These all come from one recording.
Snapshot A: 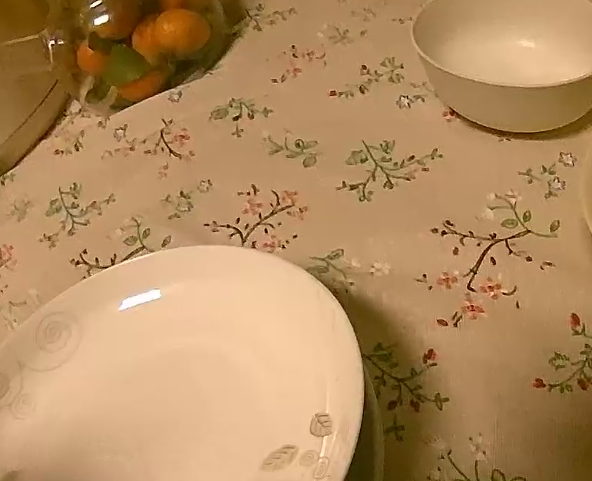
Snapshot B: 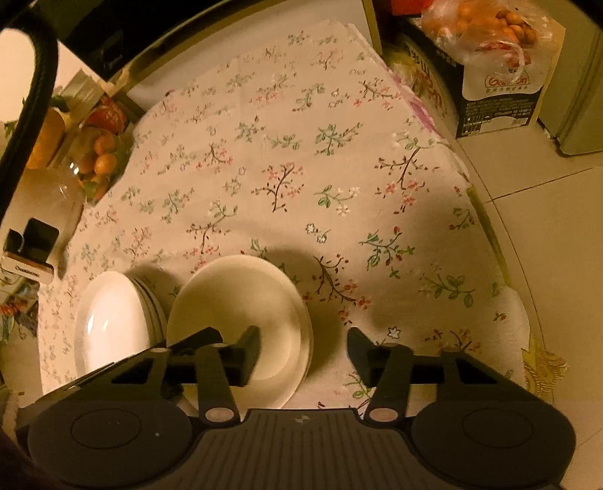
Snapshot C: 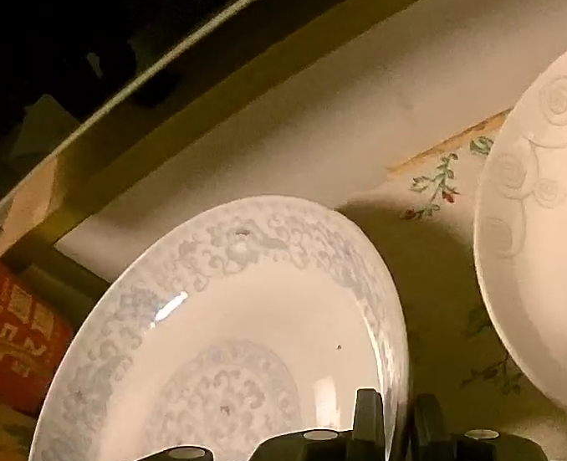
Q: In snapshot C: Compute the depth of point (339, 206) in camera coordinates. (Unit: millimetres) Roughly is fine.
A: 277 millimetres
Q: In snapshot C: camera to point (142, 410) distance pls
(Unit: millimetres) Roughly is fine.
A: 210 millimetres
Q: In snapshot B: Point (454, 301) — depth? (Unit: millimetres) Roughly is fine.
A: 181 millimetres
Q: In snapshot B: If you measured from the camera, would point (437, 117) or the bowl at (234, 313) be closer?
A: the bowl at (234, 313)
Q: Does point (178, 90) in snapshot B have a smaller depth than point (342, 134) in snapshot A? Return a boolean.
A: false
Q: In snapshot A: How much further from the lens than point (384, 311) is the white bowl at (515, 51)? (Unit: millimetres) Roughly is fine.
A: 78 millimetres
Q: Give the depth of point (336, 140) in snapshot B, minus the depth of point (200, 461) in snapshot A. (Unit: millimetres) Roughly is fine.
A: 84 millimetres
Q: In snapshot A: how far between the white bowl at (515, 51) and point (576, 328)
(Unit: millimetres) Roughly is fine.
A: 188 millimetres
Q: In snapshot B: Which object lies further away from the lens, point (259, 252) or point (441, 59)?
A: point (441, 59)
